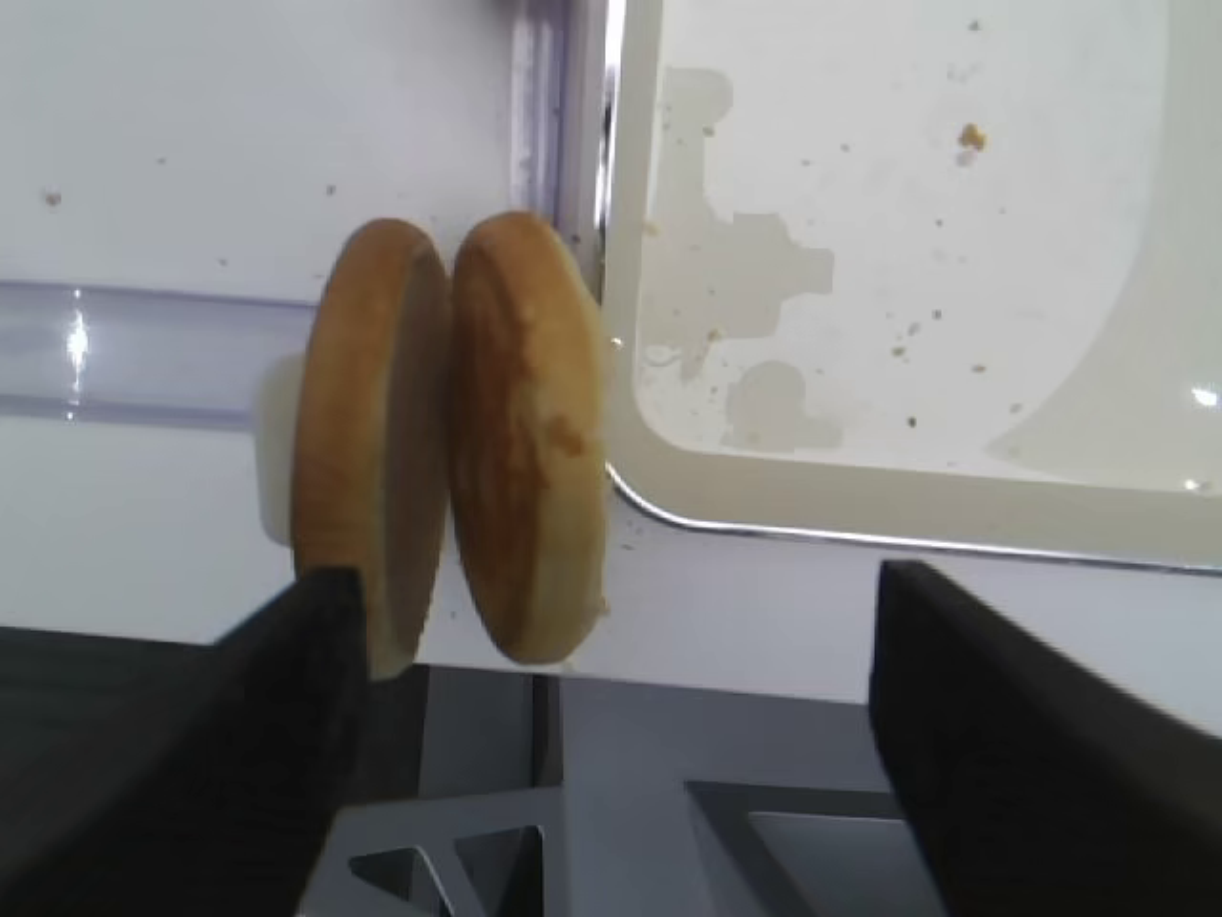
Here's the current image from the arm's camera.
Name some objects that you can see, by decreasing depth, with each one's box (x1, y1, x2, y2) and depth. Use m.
1. white tray: [603, 0, 1222, 567]; 0.221 m
2. brown bread bun: [449, 214, 605, 663]; 0.158 m
3. brown bread bun: [290, 220, 451, 678]; 0.145 m

